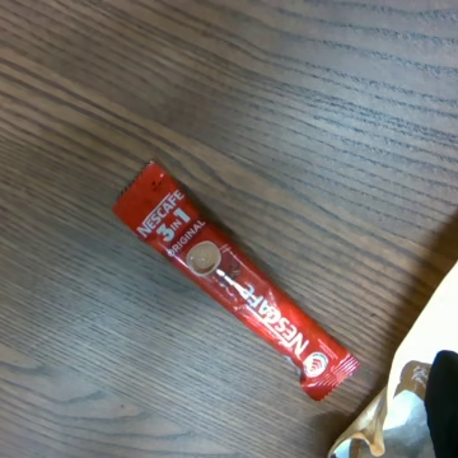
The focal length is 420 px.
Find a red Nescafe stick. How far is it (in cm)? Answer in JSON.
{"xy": [155, 210], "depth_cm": 20.9}
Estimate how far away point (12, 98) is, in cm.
20.8
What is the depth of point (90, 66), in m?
0.201
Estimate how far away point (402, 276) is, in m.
0.215
